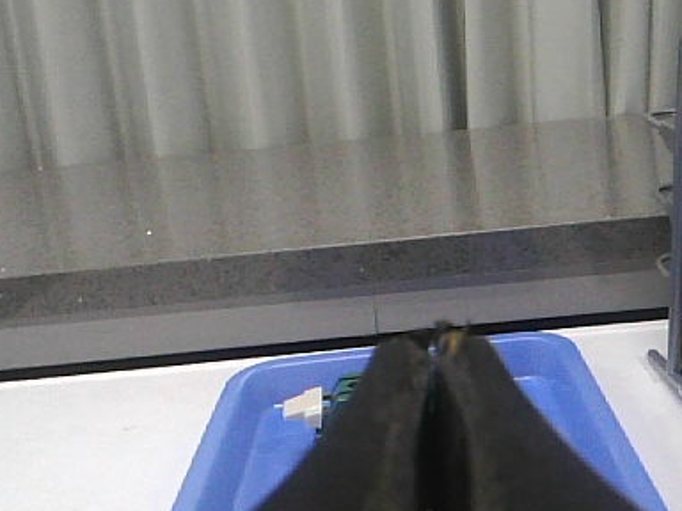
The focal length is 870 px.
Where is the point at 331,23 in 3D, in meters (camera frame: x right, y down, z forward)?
(-0.015, -0.340, 1.268)

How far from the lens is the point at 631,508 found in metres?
0.075

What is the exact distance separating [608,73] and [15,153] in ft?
3.036

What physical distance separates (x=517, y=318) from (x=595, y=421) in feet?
0.795

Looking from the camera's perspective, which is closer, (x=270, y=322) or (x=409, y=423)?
(x=409, y=423)

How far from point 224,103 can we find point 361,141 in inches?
8.87

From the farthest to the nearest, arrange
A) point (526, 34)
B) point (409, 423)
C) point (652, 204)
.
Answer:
point (526, 34) > point (652, 204) > point (409, 423)

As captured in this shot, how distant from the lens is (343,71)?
128.1cm

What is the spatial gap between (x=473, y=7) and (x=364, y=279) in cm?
63.5

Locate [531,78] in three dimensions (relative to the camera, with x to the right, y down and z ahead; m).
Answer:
(0.284, -0.264, 1.267)

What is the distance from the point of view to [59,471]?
641mm

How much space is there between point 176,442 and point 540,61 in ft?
2.724

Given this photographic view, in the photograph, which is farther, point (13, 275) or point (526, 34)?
point (526, 34)

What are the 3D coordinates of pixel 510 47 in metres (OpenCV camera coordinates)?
(0.254, -0.314, 1.278)

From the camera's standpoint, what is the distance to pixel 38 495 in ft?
2.009

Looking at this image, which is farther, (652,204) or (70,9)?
(70,9)

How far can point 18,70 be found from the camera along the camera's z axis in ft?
4.543

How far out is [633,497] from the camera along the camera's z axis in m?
0.453

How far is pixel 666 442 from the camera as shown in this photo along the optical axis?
55.7cm

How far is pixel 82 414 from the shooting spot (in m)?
0.726

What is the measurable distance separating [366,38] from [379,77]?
6.4 cm

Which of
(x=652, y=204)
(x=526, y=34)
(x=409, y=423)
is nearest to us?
(x=409, y=423)

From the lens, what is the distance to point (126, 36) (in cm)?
132.4
